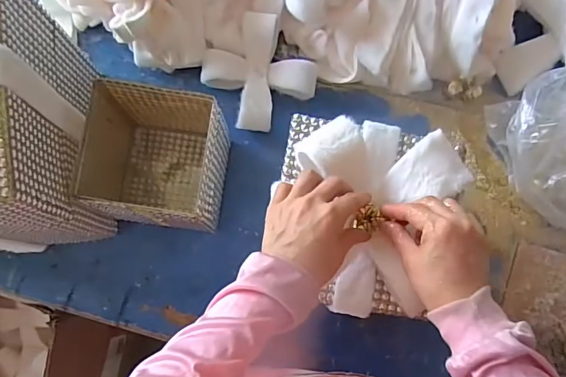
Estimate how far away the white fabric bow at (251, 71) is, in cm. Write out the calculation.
Endpoints: (244, 13), (311, 98)
Physical size: about 17.0 cm
Apparent size = sqrt((311 - 244)^2 + (98 - 13)^2) = 108 px
Focal length: about 450 px
Depth = focal length * physical size / apparent size = 450 * 17.0 / 108 = 70.8 cm
